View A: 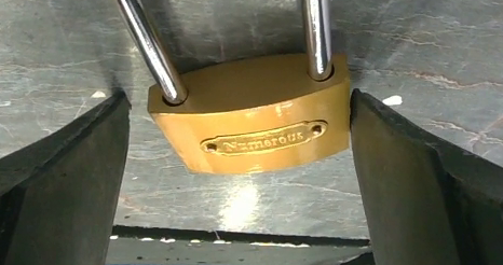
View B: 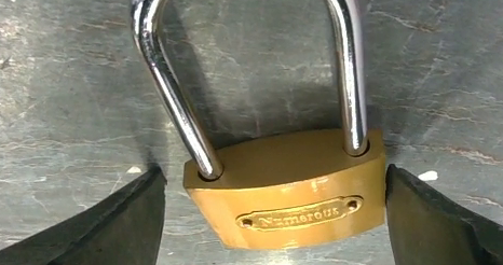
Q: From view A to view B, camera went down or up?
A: Up.
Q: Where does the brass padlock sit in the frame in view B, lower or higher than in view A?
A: Lower.
